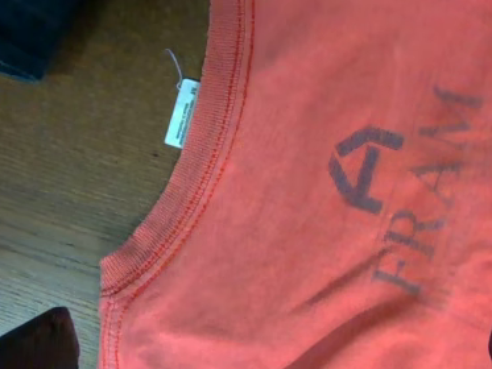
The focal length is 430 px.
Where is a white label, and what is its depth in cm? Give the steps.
Location: (187, 95)
Edges: (173, 145), (192, 80)
Apparent size = sqrt((192 - 173)^2 + (145 - 80)^2) = 68 px
True size: about 3.2 cm
Distance from the camera = focal length * true size / apparent size = 430 * 3.2 / 68 = 20.2 cm
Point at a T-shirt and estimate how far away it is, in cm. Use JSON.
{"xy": [442, 164], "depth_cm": 19.3}
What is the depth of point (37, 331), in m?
0.081
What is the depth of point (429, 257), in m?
0.194
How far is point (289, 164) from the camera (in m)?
0.198
